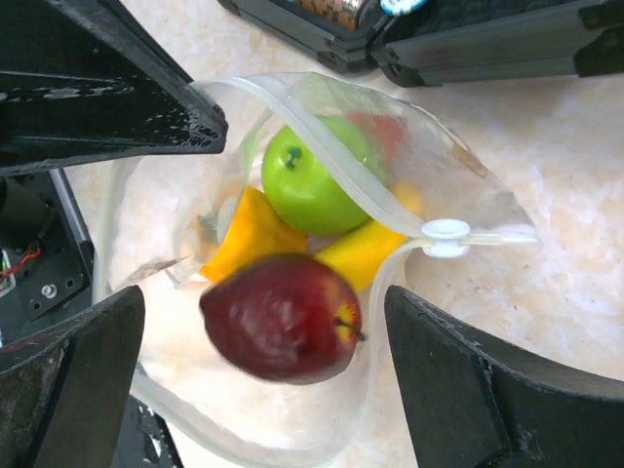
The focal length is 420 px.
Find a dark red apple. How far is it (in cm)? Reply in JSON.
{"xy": [280, 311], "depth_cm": 20.4}
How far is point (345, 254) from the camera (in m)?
0.265
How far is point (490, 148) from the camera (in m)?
0.341
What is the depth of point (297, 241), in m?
0.291
